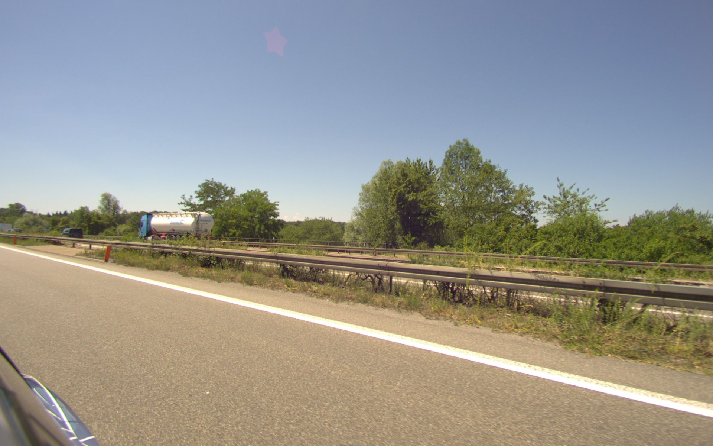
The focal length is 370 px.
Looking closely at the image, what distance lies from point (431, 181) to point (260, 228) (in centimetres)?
2641

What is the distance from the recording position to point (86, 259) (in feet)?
56.1

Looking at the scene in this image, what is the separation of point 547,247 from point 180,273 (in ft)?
77.9

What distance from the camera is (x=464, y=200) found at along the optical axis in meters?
35.7

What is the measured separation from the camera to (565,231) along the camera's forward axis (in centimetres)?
2687

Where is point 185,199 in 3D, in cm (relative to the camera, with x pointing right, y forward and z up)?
(-2698, 6052, 347)

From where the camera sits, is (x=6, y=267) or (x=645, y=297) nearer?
(x=645, y=297)

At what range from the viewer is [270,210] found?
54154 millimetres

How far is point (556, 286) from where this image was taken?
603 centimetres

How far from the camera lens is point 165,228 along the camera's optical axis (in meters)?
43.5

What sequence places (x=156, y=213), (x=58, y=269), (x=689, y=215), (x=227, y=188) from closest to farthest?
(x=58, y=269) → (x=689, y=215) → (x=156, y=213) → (x=227, y=188)

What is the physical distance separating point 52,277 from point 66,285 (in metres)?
2.31

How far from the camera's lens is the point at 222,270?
12503 mm

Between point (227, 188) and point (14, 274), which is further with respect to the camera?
point (227, 188)

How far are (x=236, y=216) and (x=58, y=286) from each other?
143 ft

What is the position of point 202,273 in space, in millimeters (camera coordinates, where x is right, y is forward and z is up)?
(-4712, 11780, -1601)

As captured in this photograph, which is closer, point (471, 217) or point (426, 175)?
point (471, 217)

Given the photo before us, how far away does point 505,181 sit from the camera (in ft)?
120

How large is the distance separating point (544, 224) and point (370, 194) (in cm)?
2089

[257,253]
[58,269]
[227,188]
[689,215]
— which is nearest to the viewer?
[257,253]

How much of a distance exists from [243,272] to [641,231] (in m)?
30.4

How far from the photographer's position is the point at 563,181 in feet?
109

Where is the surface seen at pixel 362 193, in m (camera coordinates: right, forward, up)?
(1.47, 45.98, 3.40)
